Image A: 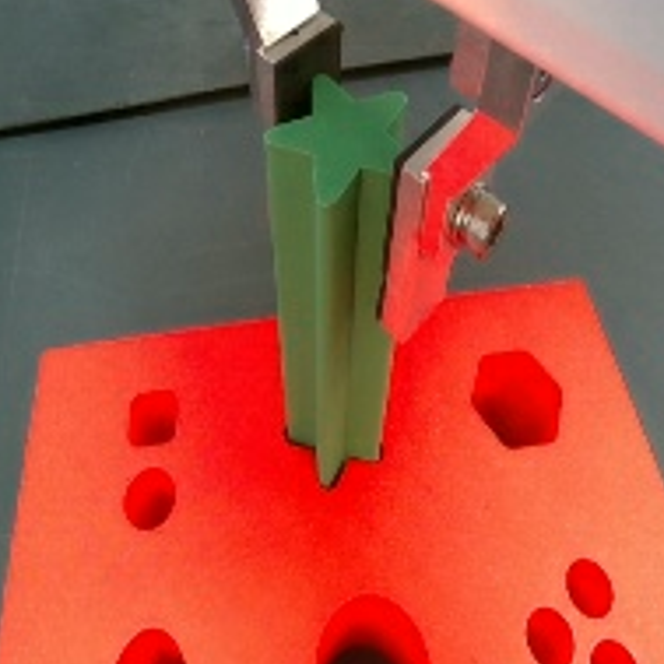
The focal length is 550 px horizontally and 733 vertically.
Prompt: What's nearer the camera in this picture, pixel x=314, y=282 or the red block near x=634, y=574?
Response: pixel x=314, y=282

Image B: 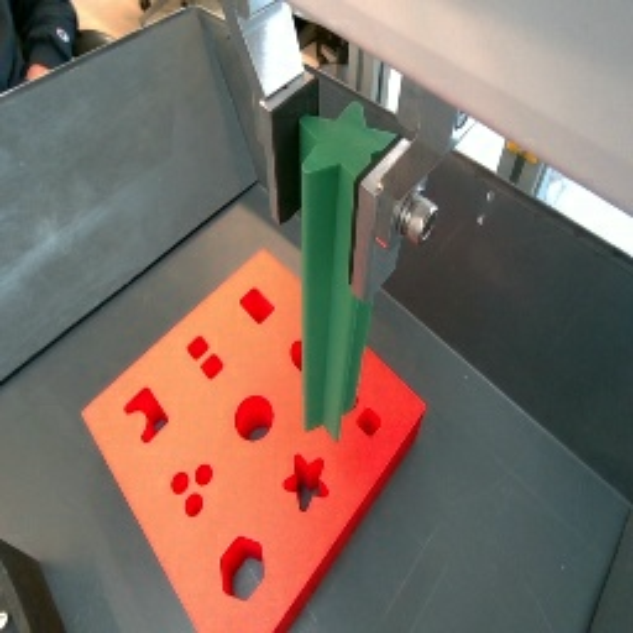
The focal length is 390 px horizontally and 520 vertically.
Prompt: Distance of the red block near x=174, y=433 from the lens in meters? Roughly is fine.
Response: 0.35

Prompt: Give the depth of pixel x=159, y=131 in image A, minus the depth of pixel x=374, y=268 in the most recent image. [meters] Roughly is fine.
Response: 0.24

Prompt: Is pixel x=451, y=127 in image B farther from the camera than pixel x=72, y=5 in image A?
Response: No.

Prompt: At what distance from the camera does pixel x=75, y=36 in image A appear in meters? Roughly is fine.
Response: 0.35

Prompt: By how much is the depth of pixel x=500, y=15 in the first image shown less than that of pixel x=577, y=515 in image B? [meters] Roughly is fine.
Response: 0.27

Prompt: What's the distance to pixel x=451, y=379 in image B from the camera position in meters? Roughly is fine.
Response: 0.43

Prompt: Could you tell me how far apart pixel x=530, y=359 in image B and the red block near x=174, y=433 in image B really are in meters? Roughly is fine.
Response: 0.35

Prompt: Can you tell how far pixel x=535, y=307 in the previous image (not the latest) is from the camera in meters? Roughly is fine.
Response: 0.23

